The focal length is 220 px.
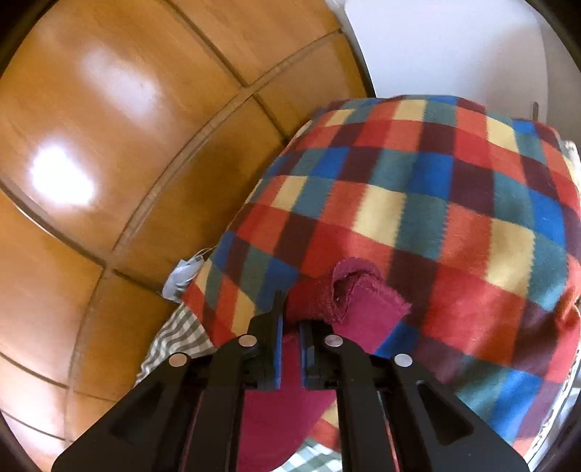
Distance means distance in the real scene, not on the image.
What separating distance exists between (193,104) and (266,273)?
29.5 centimetres

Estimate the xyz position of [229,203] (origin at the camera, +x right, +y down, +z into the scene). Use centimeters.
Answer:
(-11.7, -7.9, 41.0)

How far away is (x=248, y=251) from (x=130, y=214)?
21.9cm

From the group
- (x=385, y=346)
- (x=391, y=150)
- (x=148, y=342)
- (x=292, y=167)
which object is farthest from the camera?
(x=148, y=342)

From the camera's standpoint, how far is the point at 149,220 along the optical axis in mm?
319

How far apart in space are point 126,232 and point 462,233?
429 millimetres

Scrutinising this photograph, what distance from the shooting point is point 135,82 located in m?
0.206

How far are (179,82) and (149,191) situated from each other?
7.27 inches

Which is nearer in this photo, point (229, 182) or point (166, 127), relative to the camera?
point (166, 127)

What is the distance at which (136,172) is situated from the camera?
0.274m

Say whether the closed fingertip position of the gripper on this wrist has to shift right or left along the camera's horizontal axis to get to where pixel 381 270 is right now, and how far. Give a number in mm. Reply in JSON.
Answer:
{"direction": "right", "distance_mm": 67}

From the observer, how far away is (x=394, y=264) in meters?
0.156

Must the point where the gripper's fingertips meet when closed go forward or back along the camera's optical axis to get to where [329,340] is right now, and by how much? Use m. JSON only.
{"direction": "back", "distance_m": 0.051}

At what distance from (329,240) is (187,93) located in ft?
1.048

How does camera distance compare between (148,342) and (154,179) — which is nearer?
(154,179)

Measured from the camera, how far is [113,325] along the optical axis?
1.036 feet

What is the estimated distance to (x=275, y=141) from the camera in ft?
1.368

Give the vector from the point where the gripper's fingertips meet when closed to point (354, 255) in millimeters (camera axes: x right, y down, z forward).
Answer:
(50, -28, 46)

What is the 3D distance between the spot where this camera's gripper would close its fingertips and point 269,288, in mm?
89

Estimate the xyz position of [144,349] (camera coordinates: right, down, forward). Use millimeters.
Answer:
(-321, 229, 376)

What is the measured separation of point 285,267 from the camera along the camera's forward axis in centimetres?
21.3

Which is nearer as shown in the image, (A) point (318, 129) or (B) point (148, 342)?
(A) point (318, 129)

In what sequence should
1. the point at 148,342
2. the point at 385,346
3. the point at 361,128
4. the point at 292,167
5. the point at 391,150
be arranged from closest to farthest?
the point at 385,346
the point at 391,150
the point at 361,128
the point at 292,167
the point at 148,342

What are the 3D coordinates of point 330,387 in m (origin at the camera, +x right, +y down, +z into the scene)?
(0.014, 0.050, 0.067)

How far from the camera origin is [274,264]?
0.734 ft

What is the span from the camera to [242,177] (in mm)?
406
